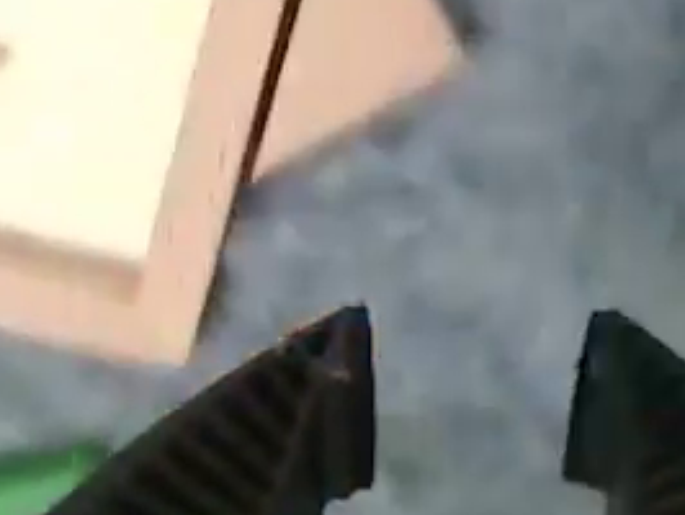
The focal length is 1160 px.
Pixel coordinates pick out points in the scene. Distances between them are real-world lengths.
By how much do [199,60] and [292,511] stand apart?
75 millimetres

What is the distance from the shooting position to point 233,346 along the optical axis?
0.590 ft

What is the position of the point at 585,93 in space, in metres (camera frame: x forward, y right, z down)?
(0.166, 0.036, -0.024)

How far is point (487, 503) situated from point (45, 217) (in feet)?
0.263

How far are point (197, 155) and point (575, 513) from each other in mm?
82

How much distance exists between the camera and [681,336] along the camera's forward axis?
0.579 feet

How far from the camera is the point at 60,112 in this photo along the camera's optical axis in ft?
0.550

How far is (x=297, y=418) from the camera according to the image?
0.111m

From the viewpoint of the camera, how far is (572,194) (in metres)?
0.171

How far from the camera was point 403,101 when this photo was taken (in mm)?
168

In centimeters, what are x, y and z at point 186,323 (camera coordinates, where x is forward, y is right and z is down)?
(16.9, -2.2, 0.9)

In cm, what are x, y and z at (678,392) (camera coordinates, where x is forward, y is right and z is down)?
(11.1, 3.3, 1.3)

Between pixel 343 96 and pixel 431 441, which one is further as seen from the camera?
pixel 431 441

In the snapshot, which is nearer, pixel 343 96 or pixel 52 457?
pixel 343 96

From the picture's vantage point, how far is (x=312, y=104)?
6.32 inches

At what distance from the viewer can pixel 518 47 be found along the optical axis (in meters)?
0.165

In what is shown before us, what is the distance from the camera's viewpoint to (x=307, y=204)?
0.567ft

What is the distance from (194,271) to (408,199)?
0.107 feet

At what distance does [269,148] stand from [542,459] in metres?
0.066

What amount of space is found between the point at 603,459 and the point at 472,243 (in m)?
0.062

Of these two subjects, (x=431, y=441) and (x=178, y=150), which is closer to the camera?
(x=178, y=150)
